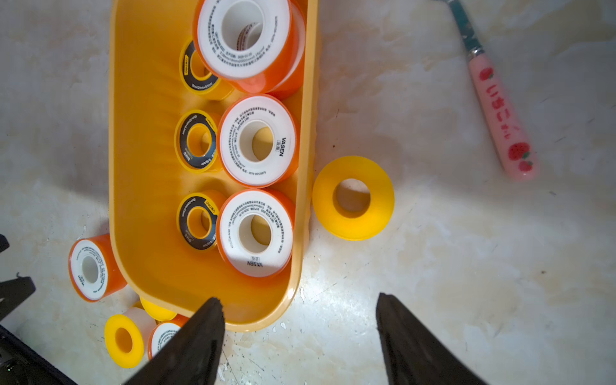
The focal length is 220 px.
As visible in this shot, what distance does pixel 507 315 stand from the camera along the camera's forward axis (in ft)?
0.506

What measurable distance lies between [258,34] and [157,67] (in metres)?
0.108

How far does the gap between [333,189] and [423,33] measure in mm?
127

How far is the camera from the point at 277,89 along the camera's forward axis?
17.0 centimetres

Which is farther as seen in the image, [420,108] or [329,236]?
[329,236]

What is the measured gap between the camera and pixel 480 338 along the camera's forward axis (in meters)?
0.160

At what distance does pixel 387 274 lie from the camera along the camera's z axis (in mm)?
177

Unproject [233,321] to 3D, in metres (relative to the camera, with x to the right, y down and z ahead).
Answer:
(-0.047, 0.086, 0.148)

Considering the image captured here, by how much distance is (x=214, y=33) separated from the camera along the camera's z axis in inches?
6.13

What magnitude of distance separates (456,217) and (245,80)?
17.9 centimetres

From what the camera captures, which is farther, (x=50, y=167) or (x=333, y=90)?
(x=50, y=167)

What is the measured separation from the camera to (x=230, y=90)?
20.7 centimetres

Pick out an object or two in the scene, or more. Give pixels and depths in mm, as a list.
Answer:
- yellow spool [353, 198]: 181 mm
- pink handle [500, 132]: 142 mm

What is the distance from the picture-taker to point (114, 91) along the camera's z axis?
0.177 metres

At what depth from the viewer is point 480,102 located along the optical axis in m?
0.152

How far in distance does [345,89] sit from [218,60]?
0.099 meters

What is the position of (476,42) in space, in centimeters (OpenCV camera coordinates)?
(12.0, -9.2, 14.7)

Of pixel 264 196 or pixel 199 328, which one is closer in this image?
pixel 199 328
